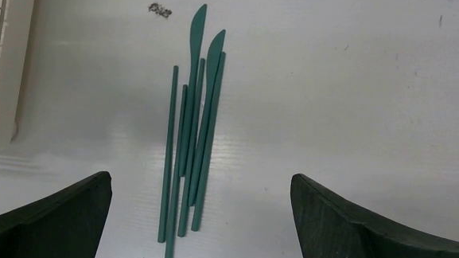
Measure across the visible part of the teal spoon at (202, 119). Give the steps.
True span ≈ 17.8 cm
Endpoints: (188, 198), (218, 33)
Apparent span = sqrt((218 - 188)^2 + (198 - 33)^2) = 168 px
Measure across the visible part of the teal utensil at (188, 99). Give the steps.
True span ≈ 18.1 cm
Endpoints: (179, 172), (200, 8)
Apparent span = sqrt((200 - 179)^2 + (172 - 8)^2) = 165 px
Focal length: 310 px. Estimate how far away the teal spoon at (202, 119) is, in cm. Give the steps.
Distance from the camera = focal length * true span / apparent span = 310 * 17.8 / 168 = 32.8 cm
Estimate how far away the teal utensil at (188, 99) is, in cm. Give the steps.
Distance from the camera = focal length * true span / apparent span = 310 * 18.1 / 165 = 34.0 cm
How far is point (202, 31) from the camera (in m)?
0.341
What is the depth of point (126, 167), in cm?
34.2
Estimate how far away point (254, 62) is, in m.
0.326
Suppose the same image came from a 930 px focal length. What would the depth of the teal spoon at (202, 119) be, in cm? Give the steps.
Distance from the camera = focal length * true span / apparent span = 930 * 17.8 / 168 = 98.5 cm
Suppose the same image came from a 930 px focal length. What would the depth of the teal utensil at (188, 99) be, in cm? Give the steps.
Distance from the camera = focal length * true span / apparent span = 930 * 18.1 / 165 = 102.0 cm
